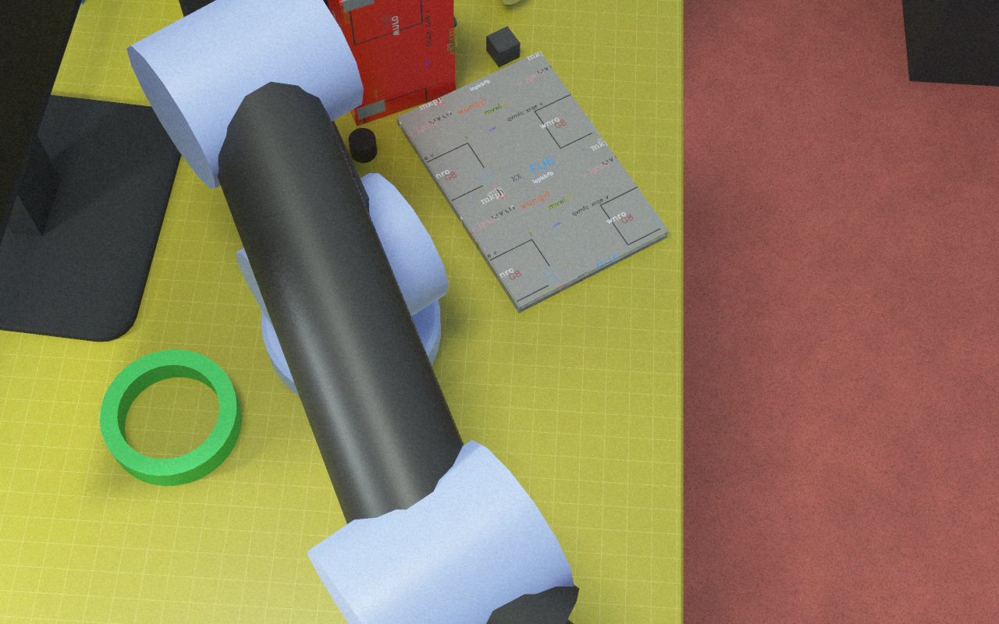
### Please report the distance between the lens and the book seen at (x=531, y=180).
Approx. 110.8 cm

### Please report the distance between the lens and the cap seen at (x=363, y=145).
Approx. 111.0 cm

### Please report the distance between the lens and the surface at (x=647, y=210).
Approx. 109.7 cm

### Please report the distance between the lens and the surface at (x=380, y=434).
Approx. 75.3 cm

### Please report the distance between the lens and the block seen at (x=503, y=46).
Approx. 115.4 cm

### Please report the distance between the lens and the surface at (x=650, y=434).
Approx. 102.2 cm

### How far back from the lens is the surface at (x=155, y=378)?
Approx. 102.8 cm

